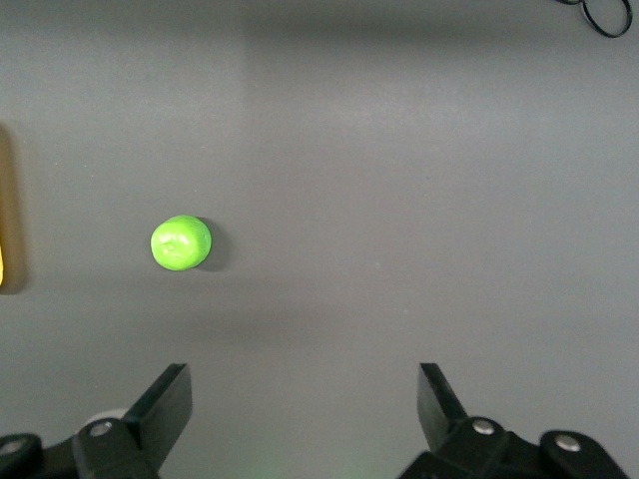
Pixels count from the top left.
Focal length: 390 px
I need to know which is nearer the camera, the apple at 181,242 or the point at 426,331. the apple at 181,242
Which is nearer to the camera, would you say: the point at 123,463 or the point at 619,330? the point at 123,463
Estimate how far the apple at 181,242 lies from the point at 521,42 in the physical scene. 53.5 centimeters
Find the distance between the point at 173,76 and the camera. 53.7 centimeters
Quick one: depth of the point at 278,236? 57.7 centimeters
Along the viewing direction, how far away is the point at 521,42? 52.0 centimeters
